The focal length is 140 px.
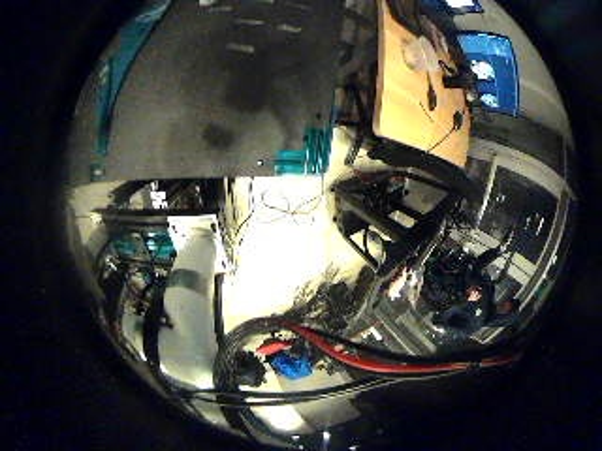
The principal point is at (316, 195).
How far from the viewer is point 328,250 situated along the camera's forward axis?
1.54 meters

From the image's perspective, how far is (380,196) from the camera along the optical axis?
3.949ft

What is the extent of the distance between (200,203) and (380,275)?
838 mm

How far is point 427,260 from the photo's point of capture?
704 millimetres

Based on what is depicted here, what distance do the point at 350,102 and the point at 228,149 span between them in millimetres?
1147

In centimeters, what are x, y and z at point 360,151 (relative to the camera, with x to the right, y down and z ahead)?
(35.8, -35.4, 122.8)

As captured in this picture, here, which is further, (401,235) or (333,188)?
(333,188)

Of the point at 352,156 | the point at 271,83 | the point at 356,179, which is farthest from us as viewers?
the point at 356,179

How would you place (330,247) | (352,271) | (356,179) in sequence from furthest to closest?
(352,271) > (330,247) > (356,179)

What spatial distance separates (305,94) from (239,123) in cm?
11.7

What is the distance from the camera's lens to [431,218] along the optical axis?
2.010 ft

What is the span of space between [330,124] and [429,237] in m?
0.66

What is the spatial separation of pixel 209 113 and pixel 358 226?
122.5 centimetres

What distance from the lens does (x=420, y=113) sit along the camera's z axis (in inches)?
14.72

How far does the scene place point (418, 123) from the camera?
382mm

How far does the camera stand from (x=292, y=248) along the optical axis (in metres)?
1.31

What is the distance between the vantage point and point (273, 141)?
21.5 centimetres

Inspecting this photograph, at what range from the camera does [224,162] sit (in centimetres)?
19.0

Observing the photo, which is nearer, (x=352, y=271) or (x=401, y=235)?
(x=401, y=235)

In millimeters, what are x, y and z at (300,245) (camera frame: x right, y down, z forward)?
(-204, 545, 1337)

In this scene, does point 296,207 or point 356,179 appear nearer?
point 296,207

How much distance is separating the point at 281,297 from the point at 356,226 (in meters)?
1.35

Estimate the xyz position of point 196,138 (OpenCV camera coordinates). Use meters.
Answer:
(-0.185, -0.078, 0.158)
